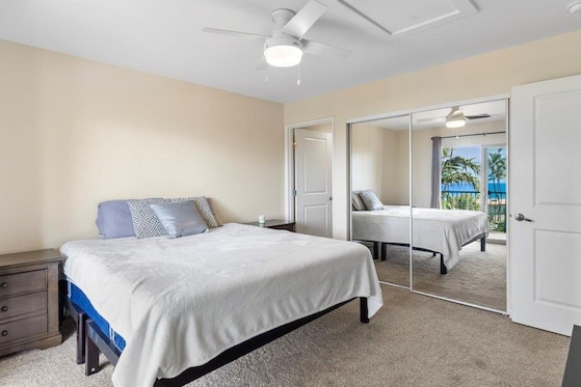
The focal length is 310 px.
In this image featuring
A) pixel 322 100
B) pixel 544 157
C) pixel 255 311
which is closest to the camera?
pixel 255 311

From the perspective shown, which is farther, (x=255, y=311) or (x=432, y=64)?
(x=432, y=64)

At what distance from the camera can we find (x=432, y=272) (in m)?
3.58

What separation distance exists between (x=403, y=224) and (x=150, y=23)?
10.6 feet

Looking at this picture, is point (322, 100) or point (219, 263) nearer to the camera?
point (219, 263)

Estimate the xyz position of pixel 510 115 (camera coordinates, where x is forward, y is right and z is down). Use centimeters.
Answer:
(272, 198, -70)

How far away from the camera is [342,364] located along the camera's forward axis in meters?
2.16

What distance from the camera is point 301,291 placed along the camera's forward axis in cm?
207

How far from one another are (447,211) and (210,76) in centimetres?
306

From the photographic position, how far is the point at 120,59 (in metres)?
3.15

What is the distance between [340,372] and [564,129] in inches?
99.9

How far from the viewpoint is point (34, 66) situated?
2890mm

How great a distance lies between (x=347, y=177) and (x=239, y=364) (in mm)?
2628

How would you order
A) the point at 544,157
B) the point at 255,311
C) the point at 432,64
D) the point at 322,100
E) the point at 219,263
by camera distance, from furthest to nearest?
the point at 322,100 > the point at 432,64 > the point at 544,157 > the point at 219,263 > the point at 255,311

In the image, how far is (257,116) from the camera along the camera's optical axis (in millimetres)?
4616

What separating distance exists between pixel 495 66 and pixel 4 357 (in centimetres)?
466

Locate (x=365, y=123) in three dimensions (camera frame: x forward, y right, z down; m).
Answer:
(4.02, 0.98, -0.91)

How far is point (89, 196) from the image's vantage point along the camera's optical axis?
126 inches

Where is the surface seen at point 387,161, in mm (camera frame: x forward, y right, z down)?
(3832, 1201, -402)

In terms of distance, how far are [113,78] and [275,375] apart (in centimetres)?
320

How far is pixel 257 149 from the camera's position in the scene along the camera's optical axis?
4.63 meters

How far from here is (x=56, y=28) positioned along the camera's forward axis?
8.26 feet

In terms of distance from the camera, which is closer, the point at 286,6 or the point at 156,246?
the point at 286,6
